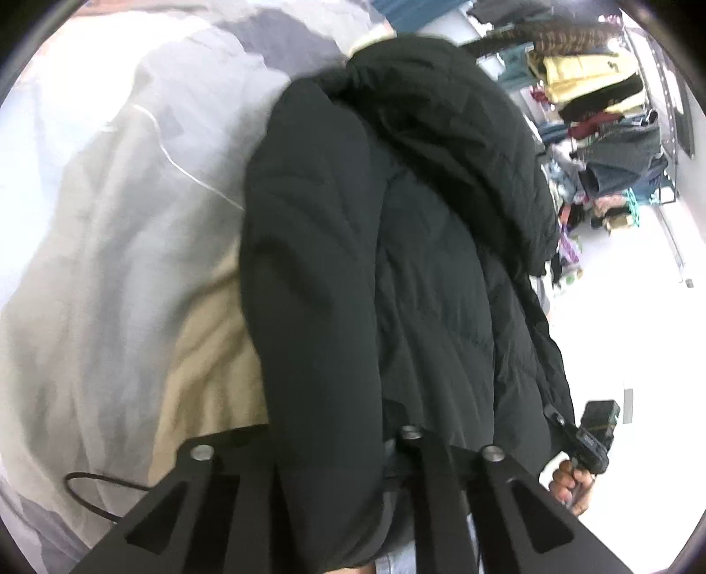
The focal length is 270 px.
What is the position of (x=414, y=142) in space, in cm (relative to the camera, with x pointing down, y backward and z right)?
(-16.7, -23.2, 6.5)

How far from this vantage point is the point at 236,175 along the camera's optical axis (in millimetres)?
159

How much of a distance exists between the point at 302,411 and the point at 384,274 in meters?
0.119

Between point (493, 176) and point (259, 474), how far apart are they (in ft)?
1.034

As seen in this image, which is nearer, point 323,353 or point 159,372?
point 323,353

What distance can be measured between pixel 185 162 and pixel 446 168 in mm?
244

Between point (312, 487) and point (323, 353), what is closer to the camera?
point (312, 487)

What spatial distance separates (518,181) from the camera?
0.795ft

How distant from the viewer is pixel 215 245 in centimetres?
14.2

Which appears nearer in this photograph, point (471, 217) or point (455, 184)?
point (455, 184)

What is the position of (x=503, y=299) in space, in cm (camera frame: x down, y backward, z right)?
(-1.1, -31.0, 19.9)

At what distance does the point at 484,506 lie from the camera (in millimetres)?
52

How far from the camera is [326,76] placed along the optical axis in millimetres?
171

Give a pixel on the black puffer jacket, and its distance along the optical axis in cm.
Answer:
(397, 247), 18.9 cm

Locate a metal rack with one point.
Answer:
(670, 110)

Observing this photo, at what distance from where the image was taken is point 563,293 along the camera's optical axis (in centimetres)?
169.5

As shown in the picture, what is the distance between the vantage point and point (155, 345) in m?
0.112

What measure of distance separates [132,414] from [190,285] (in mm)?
77

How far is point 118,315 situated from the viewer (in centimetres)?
9.9

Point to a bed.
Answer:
[102, 247]
